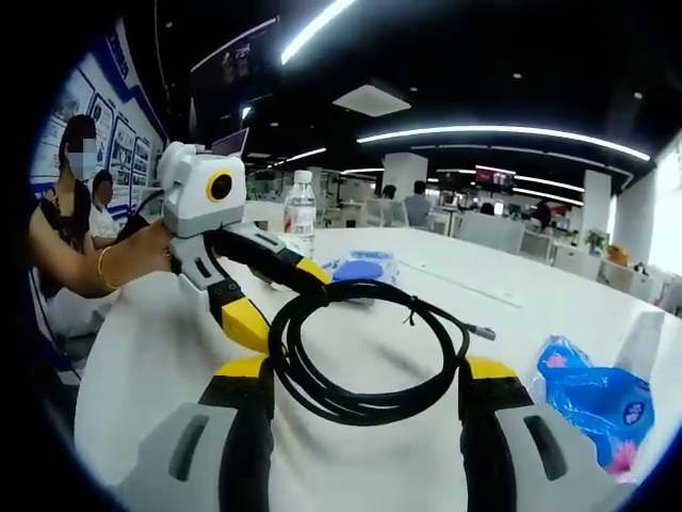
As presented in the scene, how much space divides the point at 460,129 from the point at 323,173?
3297mm

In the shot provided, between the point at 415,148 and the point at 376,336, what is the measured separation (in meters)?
5.758

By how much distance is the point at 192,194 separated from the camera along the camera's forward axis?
0.424 feet

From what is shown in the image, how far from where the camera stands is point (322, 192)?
17.097 ft

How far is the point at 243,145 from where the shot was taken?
668 millimetres

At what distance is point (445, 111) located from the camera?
3.337 meters

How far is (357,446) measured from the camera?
109 mm

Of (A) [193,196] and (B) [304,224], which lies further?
(B) [304,224]

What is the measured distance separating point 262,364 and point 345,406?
4.7 centimetres

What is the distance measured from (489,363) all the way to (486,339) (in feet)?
0.579

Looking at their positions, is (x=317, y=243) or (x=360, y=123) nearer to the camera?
(x=317, y=243)

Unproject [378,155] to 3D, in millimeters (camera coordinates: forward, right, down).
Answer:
(5128, 381, -2571)

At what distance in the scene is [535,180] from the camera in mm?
4085

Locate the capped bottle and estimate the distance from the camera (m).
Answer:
[299,213], 0.379 m

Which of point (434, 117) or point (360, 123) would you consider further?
point (360, 123)

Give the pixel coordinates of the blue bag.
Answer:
(599, 400)

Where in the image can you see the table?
[160,352]

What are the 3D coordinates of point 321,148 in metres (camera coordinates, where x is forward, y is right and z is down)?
(5.050, -1.036, -2.749)

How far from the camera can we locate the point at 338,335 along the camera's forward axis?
0.235m

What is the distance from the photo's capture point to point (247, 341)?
0.124 m
